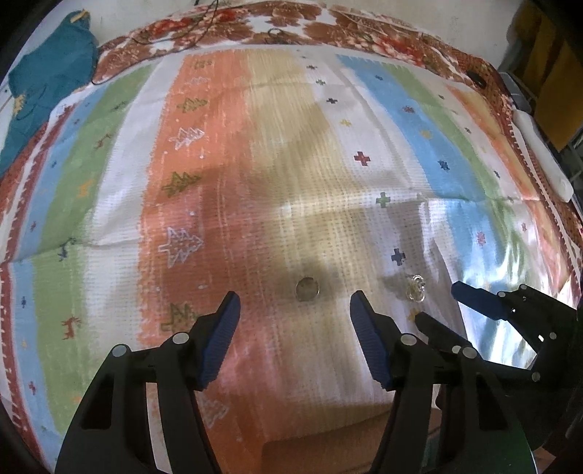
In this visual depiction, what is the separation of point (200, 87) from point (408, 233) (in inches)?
13.28

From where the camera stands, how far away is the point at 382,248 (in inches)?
7.54

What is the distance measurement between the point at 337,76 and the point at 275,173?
0.844ft

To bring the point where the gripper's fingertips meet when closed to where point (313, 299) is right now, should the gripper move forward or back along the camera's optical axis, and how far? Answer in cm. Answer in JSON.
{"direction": "forward", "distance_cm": 4.0}

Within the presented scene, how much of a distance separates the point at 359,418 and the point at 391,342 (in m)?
0.12

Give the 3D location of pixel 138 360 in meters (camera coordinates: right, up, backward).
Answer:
(-0.062, -0.047, -0.062)

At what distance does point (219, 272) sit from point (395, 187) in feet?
0.62

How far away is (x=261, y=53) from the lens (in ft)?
1.04

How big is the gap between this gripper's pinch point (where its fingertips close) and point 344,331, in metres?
0.06

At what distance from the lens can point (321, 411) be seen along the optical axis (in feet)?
0.45

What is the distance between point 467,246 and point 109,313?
0.37m

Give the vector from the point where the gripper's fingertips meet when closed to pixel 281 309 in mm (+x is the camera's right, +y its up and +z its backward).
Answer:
(-11, -18, -35)

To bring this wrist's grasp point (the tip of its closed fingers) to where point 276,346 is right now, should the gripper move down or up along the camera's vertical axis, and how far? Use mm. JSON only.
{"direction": "down", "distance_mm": 45}

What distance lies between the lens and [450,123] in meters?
0.32

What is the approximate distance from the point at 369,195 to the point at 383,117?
6.17 inches

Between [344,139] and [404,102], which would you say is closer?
[344,139]

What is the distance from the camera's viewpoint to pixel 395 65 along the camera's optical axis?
0.39 metres

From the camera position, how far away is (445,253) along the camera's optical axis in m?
0.20

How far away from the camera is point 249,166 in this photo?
20.8 centimetres

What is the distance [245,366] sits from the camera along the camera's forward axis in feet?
0.48

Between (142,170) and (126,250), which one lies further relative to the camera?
(142,170)

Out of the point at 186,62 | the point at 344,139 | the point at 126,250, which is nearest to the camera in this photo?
the point at 126,250

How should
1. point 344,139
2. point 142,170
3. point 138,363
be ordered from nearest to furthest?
point 138,363 → point 142,170 → point 344,139

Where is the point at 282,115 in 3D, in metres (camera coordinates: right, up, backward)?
(-0.016, 0.152, -0.243)

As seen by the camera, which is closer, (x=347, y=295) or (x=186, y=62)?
(x=347, y=295)

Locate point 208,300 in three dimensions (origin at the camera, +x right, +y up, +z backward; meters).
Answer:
(-0.067, -0.047, -0.160)

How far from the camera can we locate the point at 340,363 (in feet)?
0.50
